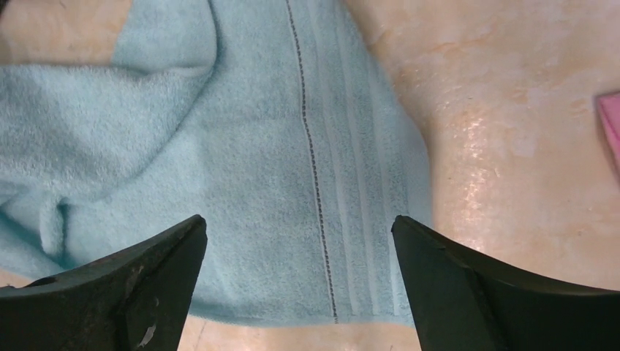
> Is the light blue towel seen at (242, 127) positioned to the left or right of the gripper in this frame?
left
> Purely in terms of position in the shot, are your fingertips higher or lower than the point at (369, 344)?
higher
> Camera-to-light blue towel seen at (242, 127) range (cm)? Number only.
21.9
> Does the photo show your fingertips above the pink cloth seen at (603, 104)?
no
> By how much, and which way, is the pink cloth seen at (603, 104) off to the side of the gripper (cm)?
15.2 to the right
